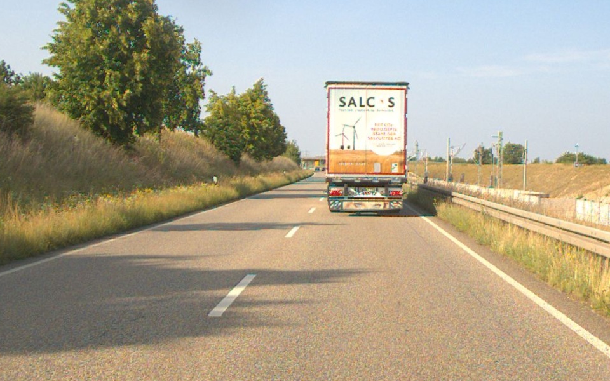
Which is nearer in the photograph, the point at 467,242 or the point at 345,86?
the point at 467,242

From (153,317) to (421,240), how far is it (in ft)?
39.6

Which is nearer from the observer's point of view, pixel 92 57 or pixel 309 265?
pixel 309 265

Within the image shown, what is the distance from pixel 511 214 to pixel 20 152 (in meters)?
15.7

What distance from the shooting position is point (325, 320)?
10459 millimetres

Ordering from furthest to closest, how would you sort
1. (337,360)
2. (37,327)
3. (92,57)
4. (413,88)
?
1. (92,57)
2. (413,88)
3. (37,327)
4. (337,360)

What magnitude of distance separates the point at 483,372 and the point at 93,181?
3152 centimetres

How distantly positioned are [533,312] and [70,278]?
22.4ft

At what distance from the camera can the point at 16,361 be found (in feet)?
27.7

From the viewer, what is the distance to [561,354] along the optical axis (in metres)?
8.59

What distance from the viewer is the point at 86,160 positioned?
3950 centimetres

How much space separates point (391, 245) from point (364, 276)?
19.6 feet

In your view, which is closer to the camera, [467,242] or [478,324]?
[478,324]

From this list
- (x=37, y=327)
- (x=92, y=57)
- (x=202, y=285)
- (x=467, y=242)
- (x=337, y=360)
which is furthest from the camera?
(x=92, y=57)

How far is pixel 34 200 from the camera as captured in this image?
1140 inches

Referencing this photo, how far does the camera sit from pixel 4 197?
27723 mm

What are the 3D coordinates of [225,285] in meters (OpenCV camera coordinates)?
(-1.04, 1.18, 13.59)

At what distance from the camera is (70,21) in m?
48.4

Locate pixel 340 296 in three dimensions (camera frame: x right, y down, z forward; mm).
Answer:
(439, 1216, 12363)

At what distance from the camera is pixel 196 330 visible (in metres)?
9.81

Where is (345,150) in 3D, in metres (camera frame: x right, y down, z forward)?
(1.24, -1.14, 31.16)

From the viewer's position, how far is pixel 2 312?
1135 cm

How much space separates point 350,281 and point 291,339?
4.83m
